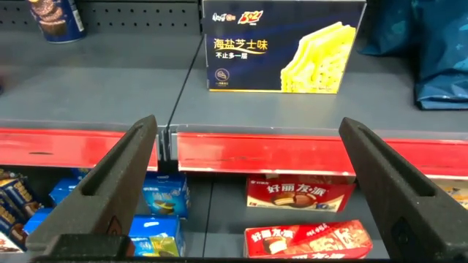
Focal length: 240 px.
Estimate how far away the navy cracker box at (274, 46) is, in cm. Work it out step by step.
Real span: about 17.5 cm
Edges: (205, 46), (351, 46)
Span in the image = 351 - 205 = 146 px
Distance from the camera = focal length * real span / span in the image = 240 * 17.5 / 146 = 28.8 cm
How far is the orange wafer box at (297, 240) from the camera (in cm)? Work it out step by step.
Real span: about 25.2 cm
Edges: (245, 241), (370, 239)
Span in the image = sqrt((370 - 245)^2 + (241 - 239)^2) = 125 px
Distance from the camera = focal length * real span / span in the image = 240 * 25.2 / 125 = 48.4 cm
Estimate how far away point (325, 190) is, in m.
0.60
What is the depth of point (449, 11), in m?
0.29
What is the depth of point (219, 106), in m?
0.30
